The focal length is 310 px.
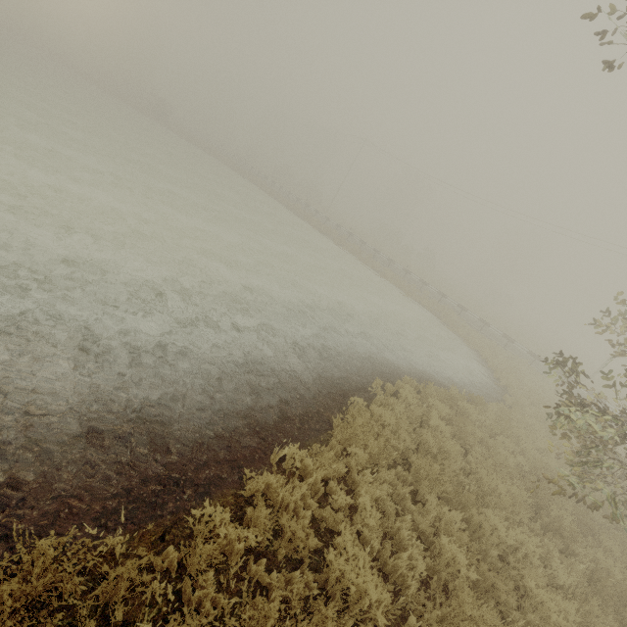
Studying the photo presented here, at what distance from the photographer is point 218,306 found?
366 inches

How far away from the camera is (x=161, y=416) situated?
5082 mm

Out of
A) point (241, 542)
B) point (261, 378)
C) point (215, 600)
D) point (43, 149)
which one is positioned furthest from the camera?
point (43, 149)

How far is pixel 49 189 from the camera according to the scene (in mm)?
11195

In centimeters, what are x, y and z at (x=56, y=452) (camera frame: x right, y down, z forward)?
(-323, 174, 394)

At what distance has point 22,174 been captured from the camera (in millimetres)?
11219

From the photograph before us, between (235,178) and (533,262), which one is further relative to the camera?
(533,262)

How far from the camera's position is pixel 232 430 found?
5.50 m

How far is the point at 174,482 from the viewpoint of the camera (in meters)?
4.27

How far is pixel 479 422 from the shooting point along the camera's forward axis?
10430 millimetres

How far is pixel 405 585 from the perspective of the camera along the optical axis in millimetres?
4461

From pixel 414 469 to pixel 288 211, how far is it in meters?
31.6

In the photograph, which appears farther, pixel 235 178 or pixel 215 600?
pixel 235 178

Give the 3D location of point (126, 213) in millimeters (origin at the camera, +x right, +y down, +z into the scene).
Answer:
(-7544, -4059, 12672)

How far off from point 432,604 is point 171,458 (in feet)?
13.1

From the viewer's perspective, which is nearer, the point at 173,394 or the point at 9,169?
the point at 173,394

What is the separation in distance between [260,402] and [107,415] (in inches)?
106

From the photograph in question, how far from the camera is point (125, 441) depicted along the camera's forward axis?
4461mm

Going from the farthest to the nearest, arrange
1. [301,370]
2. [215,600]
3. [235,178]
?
[235,178]
[301,370]
[215,600]
